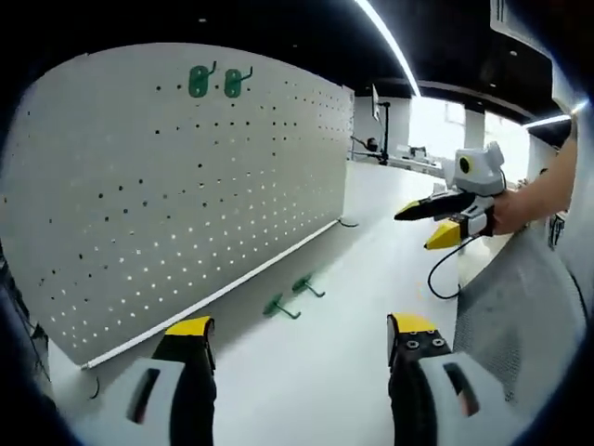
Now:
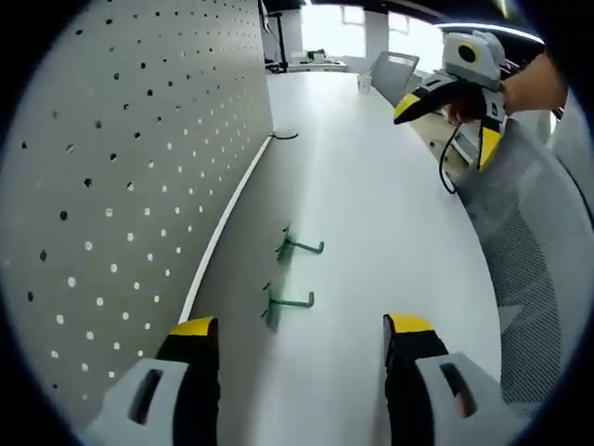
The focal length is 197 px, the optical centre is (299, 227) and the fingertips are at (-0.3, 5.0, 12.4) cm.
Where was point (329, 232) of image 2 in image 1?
[336, 290]
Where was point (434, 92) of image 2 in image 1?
[435, 200]
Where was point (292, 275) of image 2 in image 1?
[296, 300]
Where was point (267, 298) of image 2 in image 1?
[275, 303]
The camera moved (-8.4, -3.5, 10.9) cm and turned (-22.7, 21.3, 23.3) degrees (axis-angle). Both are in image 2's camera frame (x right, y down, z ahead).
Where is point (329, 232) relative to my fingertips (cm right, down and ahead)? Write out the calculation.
In image 1: (336, 290)
Lens distortion: small
Corrected for the turn = (336, 290) rotated by (22.7, -21.3, -23.3) degrees = (268, 207)
Disparity in x = 268 − 329 = -61 px
Pixels from centre = 268 − 299 = -31 px
Depth = (focal length × move right − pixels from centre × move ahead) / disparity = (197 × (-8.4) − (-31) × 10.9) / (-61) = (-1654.8 − (-337.9)) / (-61) = -1316.9 / (-61) = 21.6 cm
Right of the camera = (x − centre x) × depth / focal length = (329 − 299) × 21.6 / 197 = 3.3 cm
Down from the camera = (y − centre y) × depth / focal length = (232 − 227) × 21.6 / 197 = 0.5 cm
From the fingertips = (right, down, depth) − fingertips = (3.3, 0.5, 21.6) − (-0.3, 5.0, 12.4) = (3.6, -4.5, 9.2) cm
Between the fingers? no
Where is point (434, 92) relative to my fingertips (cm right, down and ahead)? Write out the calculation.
In image 1: (435, 200)
Lens distortion: too large to triangulate
Depth by eye ≈ 15.0 cm
Right of the camera ≈ 16.2 cm
Down from the camera ≈ -16.1 cm
From the fingertips = (right, down, depth) − fingertips = (16.2, -16.1, 15.0) − (-0.3, 5.0, 12.4) = (16.5, -21.1, 2.6) cm
Between the fingers? no
